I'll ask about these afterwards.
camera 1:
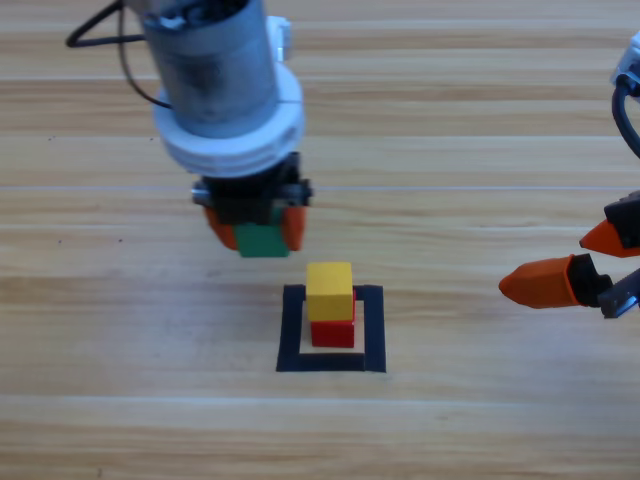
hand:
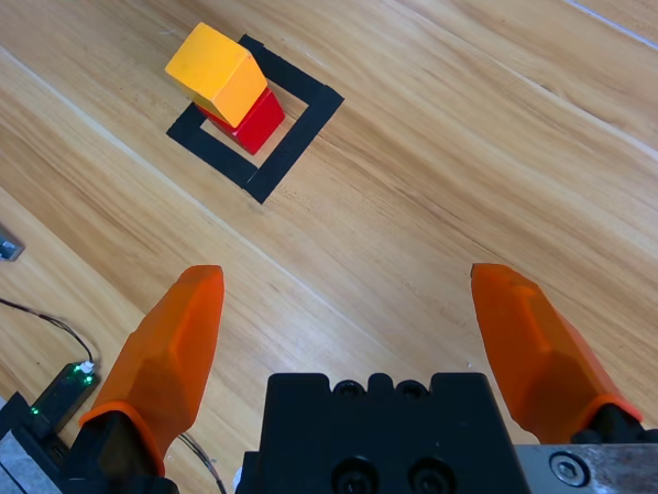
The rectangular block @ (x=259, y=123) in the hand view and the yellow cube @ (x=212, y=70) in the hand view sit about 5.5 cm from each other.
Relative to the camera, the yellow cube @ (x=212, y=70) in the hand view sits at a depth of 25.9 cm.
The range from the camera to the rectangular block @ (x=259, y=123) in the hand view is 30.7 cm.
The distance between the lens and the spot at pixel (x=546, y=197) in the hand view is 29.7 cm.
